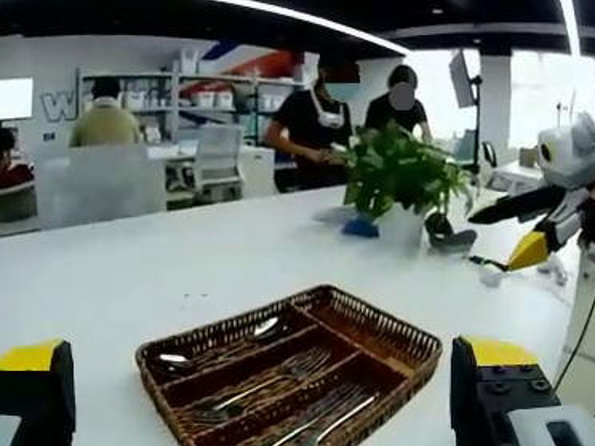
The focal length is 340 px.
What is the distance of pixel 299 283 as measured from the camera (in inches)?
27.90

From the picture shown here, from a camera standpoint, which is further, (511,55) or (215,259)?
(511,55)

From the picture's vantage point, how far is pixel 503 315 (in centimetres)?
57.7

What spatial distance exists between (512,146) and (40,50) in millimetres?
7133

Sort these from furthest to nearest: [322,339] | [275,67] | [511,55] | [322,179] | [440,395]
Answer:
[275,67], [511,55], [322,179], [322,339], [440,395]

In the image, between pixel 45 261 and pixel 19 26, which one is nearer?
pixel 45 261

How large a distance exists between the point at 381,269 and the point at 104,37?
498.3 centimetres

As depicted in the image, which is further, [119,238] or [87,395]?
[119,238]

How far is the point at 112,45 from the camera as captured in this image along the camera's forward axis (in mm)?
3826

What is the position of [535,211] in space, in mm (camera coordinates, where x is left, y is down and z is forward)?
(-316, -9, 365)

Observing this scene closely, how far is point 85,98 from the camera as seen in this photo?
3787 millimetres

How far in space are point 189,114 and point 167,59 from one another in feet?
3.08

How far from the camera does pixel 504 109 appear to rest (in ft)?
14.56

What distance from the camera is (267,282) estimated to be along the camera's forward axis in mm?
703

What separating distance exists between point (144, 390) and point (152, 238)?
1.920ft

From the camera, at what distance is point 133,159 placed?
1118 millimetres

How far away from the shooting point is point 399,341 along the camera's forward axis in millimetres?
494

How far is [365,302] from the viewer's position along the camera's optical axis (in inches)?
21.48

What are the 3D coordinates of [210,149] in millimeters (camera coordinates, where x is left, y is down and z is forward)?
(746, -635, 2795)

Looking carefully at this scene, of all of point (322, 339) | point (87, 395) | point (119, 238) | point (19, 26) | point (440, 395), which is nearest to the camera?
point (87, 395)

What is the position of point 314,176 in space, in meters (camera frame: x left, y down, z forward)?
(-0.096, -0.255, 1.861)

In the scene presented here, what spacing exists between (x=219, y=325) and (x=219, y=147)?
257.8 cm

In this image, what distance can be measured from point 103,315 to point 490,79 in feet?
19.38
